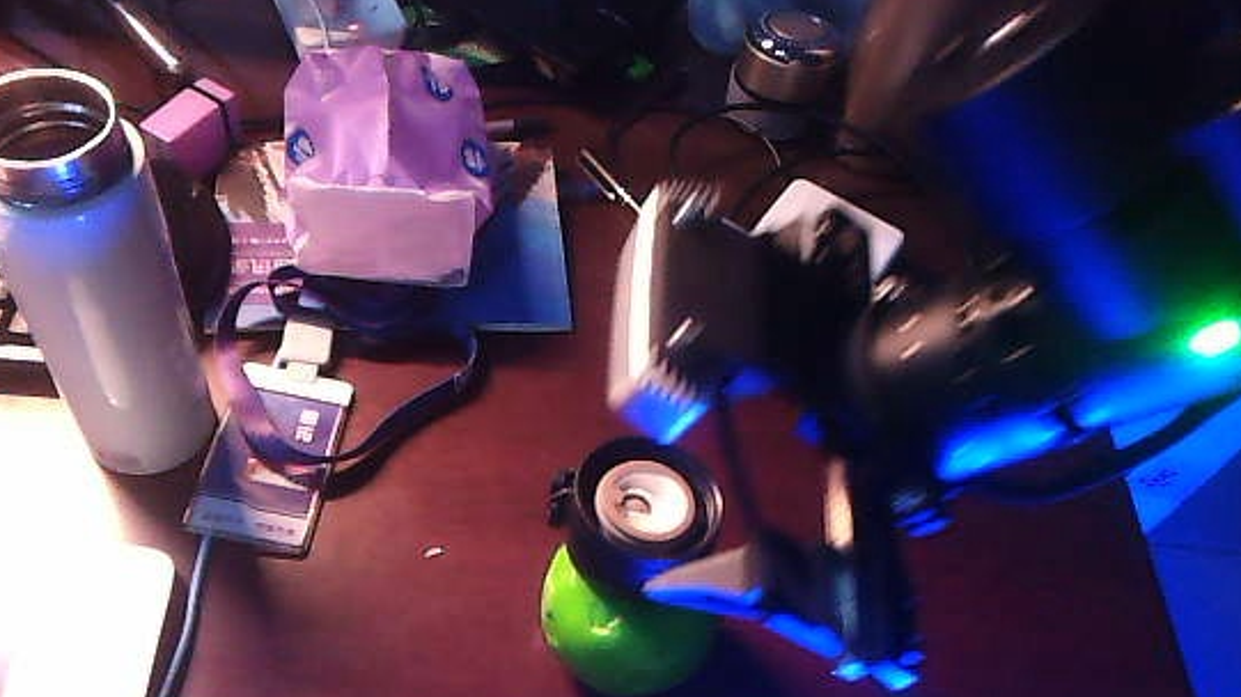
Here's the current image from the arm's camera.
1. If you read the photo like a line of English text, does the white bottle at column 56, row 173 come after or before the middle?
Before
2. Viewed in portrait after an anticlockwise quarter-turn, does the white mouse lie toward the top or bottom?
Bottom
